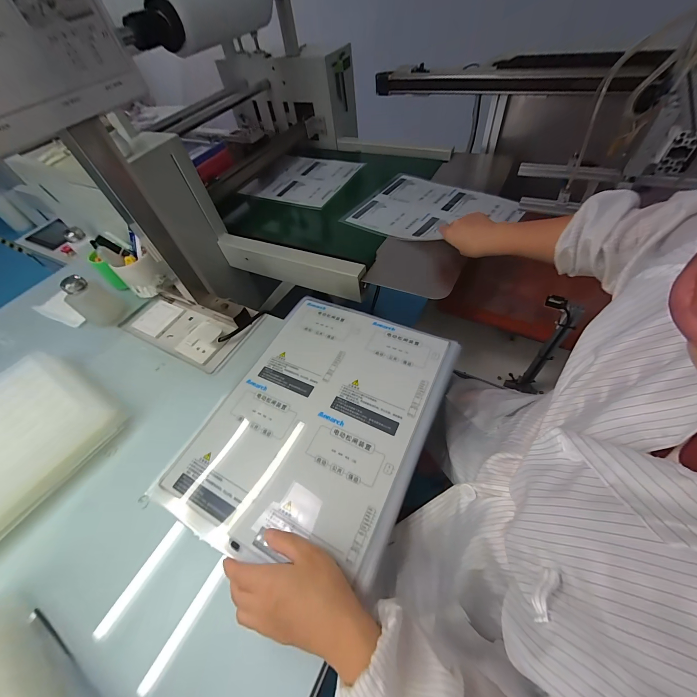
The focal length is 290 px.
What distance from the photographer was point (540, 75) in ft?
2.523

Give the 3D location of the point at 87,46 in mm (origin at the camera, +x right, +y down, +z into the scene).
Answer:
(-337, -390, 379)

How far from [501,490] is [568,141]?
991mm

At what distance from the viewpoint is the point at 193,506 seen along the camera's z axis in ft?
1.192

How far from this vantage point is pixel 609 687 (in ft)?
0.419

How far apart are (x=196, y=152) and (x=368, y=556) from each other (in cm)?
176.1

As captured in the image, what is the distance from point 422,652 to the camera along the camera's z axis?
23.6cm

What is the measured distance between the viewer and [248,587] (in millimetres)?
291

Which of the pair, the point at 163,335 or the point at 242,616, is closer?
the point at 242,616

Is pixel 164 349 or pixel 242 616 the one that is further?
pixel 164 349

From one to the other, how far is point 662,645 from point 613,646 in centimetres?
2.2

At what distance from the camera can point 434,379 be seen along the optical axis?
1.381 ft

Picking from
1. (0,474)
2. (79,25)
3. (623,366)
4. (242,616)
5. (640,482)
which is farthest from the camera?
(0,474)

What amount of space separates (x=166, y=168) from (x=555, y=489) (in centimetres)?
80.7

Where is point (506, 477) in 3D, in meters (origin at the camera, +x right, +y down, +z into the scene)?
(0.161, 0.131, 0.300)

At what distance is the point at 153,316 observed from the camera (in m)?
0.673

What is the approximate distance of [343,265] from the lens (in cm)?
63.2

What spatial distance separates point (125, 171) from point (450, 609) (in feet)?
2.385

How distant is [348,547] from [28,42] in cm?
67.0

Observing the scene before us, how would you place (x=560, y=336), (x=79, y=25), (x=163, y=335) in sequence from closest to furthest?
(x=79, y=25)
(x=560, y=336)
(x=163, y=335)

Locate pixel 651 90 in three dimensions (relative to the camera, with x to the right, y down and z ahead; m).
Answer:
(0.661, -0.564, 0.641)

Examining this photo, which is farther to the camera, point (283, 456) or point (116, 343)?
point (116, 343)

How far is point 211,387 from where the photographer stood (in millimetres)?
530
